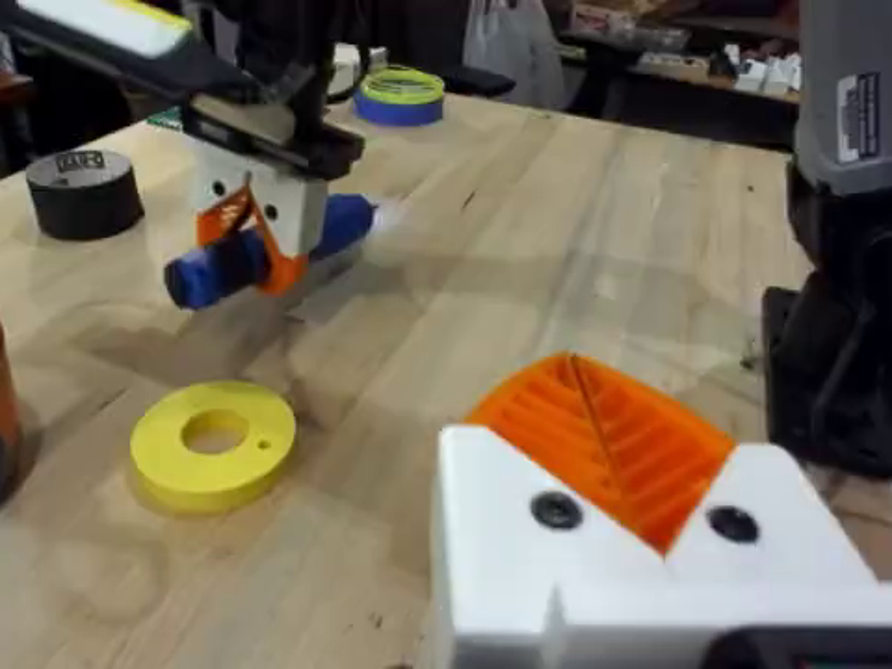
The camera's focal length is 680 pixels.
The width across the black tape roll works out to 8 cm.
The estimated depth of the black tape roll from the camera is 55 cm.
